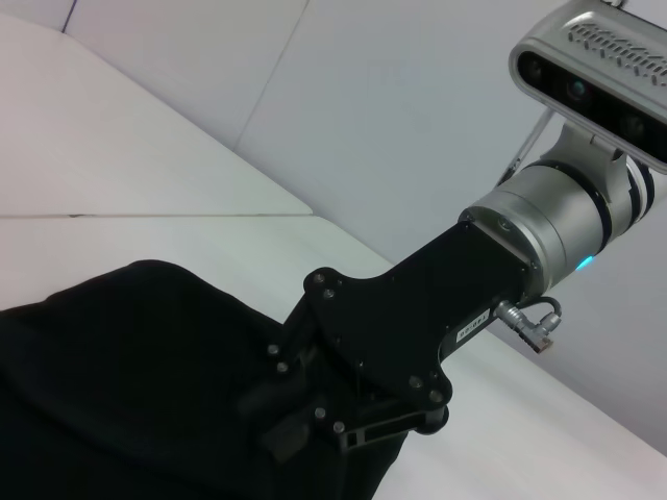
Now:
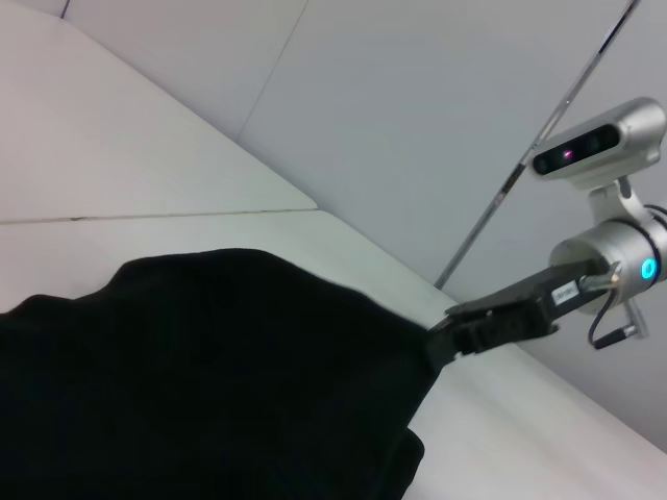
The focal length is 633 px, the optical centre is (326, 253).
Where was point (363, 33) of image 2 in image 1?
[355, 43]
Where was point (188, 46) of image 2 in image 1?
[185, 58]
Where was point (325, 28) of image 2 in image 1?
[319, 39]
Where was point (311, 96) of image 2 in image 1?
[305, 104]
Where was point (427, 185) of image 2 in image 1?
[420, 190]
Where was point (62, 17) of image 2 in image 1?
[62, 31]
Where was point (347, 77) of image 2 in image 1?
[340, 86]
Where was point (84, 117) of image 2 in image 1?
[83, 123]
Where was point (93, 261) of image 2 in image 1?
[88, 255]
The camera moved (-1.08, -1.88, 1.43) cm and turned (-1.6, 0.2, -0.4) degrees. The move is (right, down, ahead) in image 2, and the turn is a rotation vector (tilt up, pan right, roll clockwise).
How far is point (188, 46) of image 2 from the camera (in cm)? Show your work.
In image 1: (185, 58)
Lens distortion: small
With the camera's turn undone = (185, 58) rotated by (1.6, -0.2, 0.4) degrees = (183, 37)
Parallax in y = 37 - 46 = -9 px, too small to triangulate
Estimated depth ≈ 100.5 cm
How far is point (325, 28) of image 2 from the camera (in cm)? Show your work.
In image 1: (319, 39)
Lens distortion: small
With the camera's turn undone = (319, 39) rotated by (1.6, -0.2, 0.4) degrees = (318, 19)
Parallax in y = 19 - 28 = -9 px, too small to triangulate
Estimated depth ≈ 91.2 cm
